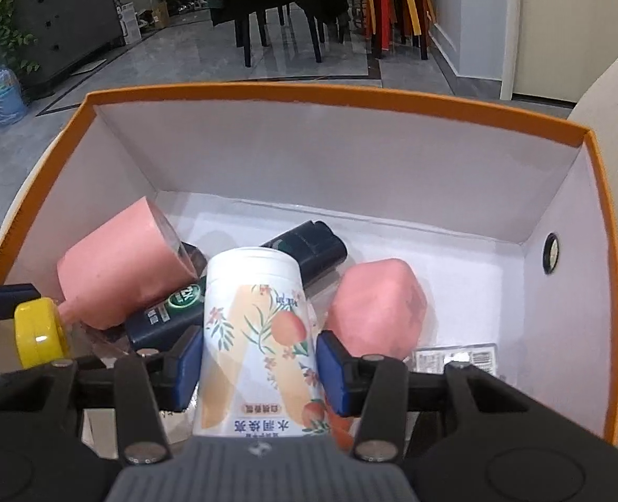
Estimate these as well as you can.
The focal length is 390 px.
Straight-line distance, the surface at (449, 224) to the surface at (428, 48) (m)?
~2.093 m
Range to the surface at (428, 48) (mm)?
Close to 1926 mm.
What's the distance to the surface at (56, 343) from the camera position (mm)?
The depth is 137 mm.
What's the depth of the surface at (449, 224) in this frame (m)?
The depth is 0.249 m.
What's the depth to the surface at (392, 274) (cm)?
It's 19.9 cm away.
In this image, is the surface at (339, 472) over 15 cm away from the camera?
no
